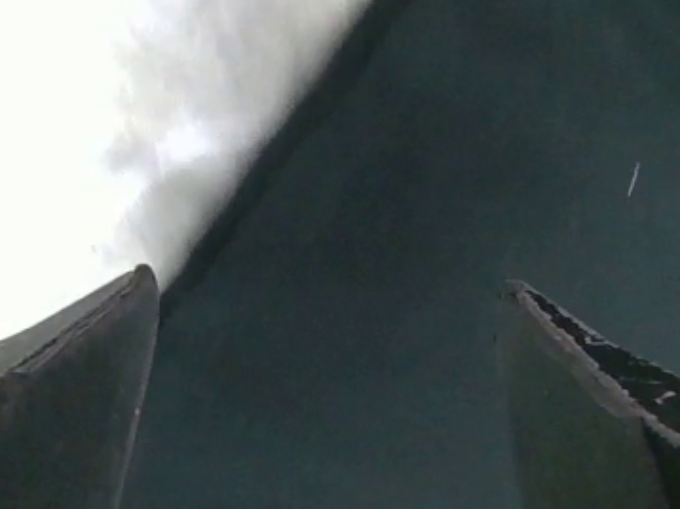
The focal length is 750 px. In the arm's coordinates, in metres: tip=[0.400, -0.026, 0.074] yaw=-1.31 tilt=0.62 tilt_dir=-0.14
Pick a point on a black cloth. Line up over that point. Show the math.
Black cloth: pixel (650, 84)
Spot straight below the gripper: (274, 199)
Offset right in the image: about 0.112 m
Offset up in the image: about 0.029 m
Image right, in the arm's axes = (cos(yaw), sin(yaw)) = (cos(-1.31), sin(-1.31)) = (0.258, -0.966)
Image up, in the arm's axes = (-sin(yaw), cos(yaw)) = (0.966, 0.258)
Move = offset right * image right + offset up * image up = 0.112 * (0.258, -0.966) + 0.029 * (0.966, 0.258) = (0.057, -0.101) m
New position = tip + move = (0.400, -0.026) + (0.057, -0.101) = (0.457, -0.127) m
Length of the move = sqrt(0.057^2 + (-0.101)^2) = 0.116 m
Lined up already (within 0.02 m)? 0.116 >= 0.02, so no
